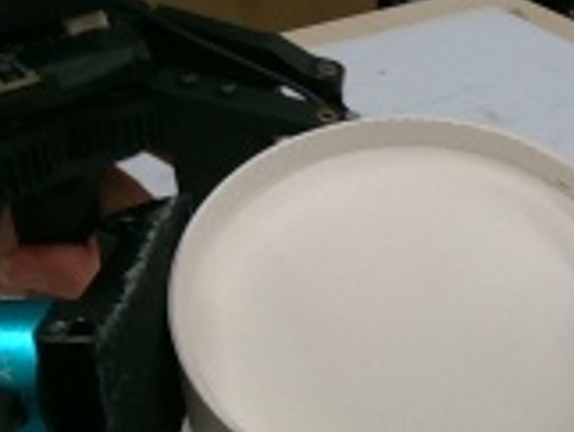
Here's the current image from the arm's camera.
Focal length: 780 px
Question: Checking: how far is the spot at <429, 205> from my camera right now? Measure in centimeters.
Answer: 9.4 cm

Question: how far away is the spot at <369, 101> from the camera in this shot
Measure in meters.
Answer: 0.547 m

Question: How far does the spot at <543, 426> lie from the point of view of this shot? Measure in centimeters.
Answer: 7.6 cm

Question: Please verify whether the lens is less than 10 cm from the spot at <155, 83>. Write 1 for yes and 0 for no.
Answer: 0

